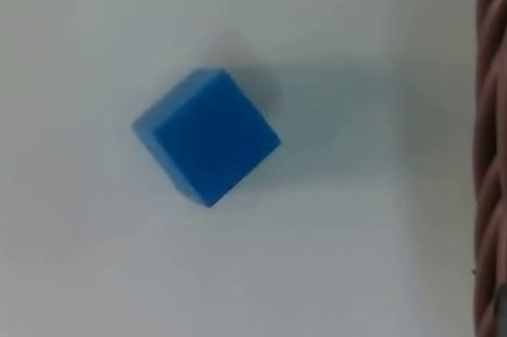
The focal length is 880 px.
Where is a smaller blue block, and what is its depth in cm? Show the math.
Pixel: (208, 135)
Edges: (164, 170), (250, 99)
Apparent size = √((250 − 164)² + (170 − 99)²) = 112 px
Physical size ≈ 3.4 cm
Depth = focal length × physical size ÷ apparent size = 880 × 3.4 ÷ 112 = 26.7 cm
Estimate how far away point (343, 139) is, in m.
0.304
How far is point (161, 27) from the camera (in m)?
0.283
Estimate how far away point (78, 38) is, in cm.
27.5
